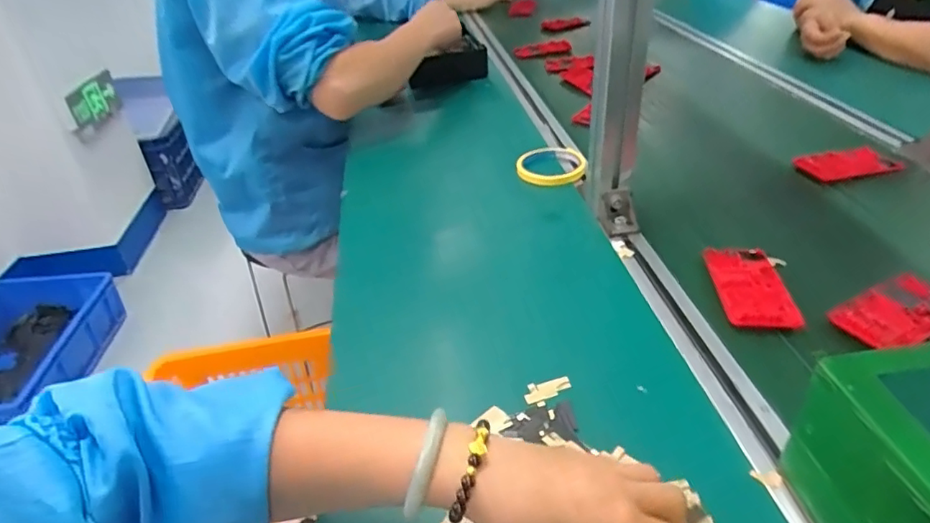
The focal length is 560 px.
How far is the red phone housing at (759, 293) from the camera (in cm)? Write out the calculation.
Edge pixels: (702, 251), (805, 326)
Actual size ≈ 12.0 cm
Size in the image = √((805 - 702)² + (326 - 251)²) = 127 px
Depth = focal length · actual size / size in the image = 560 · 12.0 / 127 = 52.9 cm
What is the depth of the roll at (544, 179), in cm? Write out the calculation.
Edge pixels: (515, 166), (587, 166)
Actual size ≈ 9.8 cm
Size in the image = 587 - 515 = 72 px
Depth = focal length · actual size / size in the image = 560 · 9.8 / 72 = 76.2 cm
